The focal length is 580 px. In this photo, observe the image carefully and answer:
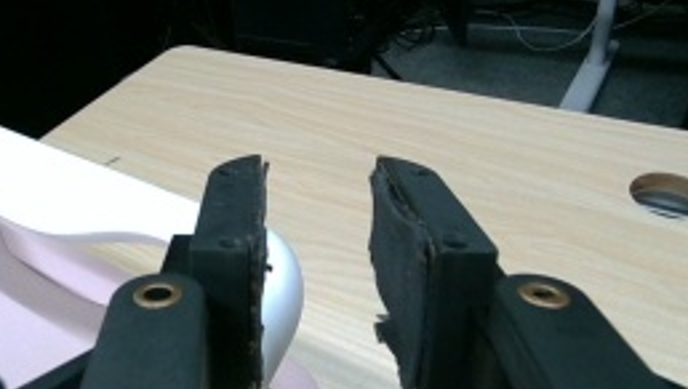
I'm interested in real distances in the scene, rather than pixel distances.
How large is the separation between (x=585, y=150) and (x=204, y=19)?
1.282 m

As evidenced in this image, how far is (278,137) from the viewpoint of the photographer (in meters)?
0.533

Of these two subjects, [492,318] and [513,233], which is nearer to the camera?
[492,318]

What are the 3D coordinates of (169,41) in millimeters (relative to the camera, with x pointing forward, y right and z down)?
(1549, -486, -427)

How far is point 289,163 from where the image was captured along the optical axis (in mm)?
502

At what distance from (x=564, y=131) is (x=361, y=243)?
0.207 metres

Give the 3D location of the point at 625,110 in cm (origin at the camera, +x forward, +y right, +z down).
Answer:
(155.1, 70.1, -21.4)

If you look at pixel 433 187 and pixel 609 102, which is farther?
pixel 609 102

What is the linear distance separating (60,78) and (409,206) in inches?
55.47

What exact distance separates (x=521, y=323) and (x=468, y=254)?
0.012 m

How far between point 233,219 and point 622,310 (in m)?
0.344

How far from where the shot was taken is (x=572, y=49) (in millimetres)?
1802

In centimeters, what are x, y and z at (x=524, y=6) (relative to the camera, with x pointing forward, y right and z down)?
(203.7, 60.5, -64.3)

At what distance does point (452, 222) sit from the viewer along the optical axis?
84mm

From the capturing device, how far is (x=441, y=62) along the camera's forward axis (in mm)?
1817

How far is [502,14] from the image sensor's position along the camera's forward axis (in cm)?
201.7

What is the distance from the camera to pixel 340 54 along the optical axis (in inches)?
68.95

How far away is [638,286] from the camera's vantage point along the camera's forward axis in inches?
15.06

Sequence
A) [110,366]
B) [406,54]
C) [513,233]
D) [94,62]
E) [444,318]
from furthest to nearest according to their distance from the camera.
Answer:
[406,54] → [94,62] → [513,233] → [444,318] → [110,366]

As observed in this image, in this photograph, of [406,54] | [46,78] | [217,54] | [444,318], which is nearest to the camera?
[444,318]

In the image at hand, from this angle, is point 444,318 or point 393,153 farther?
point 393,153

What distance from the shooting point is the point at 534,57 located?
1.789 m

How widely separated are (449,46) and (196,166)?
4.983ft
